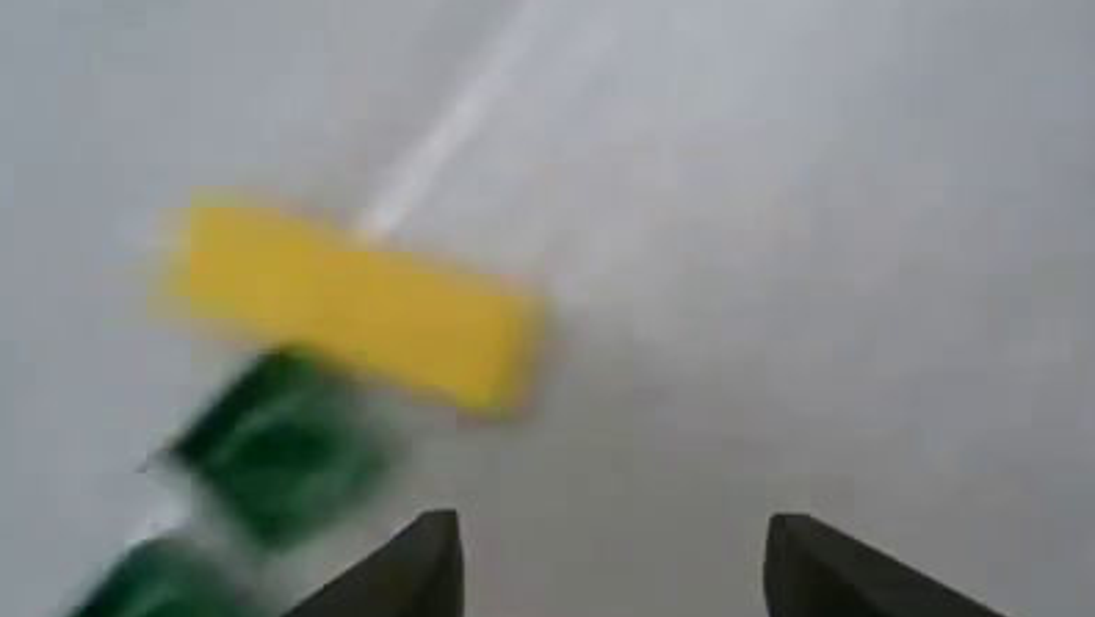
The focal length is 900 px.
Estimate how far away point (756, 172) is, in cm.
19.6
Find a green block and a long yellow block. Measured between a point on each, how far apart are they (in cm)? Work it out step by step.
Green block: pixel (283, 449), depth ≈ 19.1 cm
Long yellow block: pixel (418, 322), depth ≈ 18.3 cm
Gap across the image ≈ 4.0 cm
Depth gap = 19.1 − 18.3 = 0.8 cm
Distance = √(gap across the image² + depth gap²) = √(4.0² + 0.8²) = 4.1 cm
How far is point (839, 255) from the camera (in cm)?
19.6
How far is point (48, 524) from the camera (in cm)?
20.6
